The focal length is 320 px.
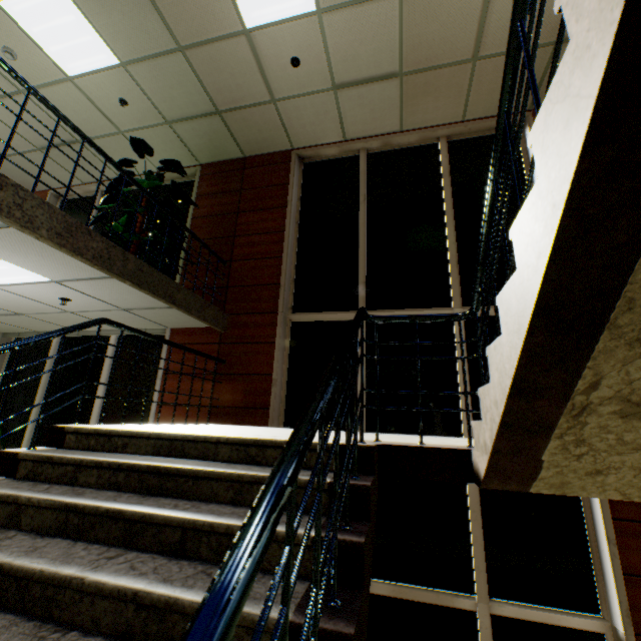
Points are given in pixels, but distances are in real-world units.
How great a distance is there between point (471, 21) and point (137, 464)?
5.97 meters

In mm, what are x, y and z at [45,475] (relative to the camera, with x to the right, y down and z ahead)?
(-1892, 1065, 2205)

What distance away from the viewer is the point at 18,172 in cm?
707

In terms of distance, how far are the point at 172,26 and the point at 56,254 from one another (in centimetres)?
353

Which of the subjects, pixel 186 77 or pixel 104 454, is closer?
pixel 104 454

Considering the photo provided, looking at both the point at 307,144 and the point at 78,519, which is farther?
the point at 307,144

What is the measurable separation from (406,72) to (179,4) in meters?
3.12

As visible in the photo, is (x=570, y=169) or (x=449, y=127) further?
(x=449, y=127)

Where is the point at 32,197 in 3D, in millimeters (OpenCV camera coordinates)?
(-2269, -967, 2525)

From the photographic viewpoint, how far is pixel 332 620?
1.11 m

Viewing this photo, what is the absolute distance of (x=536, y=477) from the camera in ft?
5.56

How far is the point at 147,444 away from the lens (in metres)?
2.41

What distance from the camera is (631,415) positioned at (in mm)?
1287

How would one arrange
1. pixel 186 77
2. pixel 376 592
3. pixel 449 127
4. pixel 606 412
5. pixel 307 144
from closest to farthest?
pixel 606 412, pixel 376 592, pixel 186 77, pixel 449 127, pixel 307 144

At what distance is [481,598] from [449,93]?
22.3ft

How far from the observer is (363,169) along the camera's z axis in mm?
5750

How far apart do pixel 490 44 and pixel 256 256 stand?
14.6ft

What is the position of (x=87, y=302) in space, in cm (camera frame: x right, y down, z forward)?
(-322, -24, 444)

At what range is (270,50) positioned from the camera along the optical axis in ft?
14.7

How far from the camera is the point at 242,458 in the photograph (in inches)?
86.9

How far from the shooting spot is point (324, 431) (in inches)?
43.9

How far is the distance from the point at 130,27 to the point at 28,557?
19.3 feet

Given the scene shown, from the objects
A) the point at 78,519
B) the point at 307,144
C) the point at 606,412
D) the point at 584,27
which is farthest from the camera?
the point at 307,144
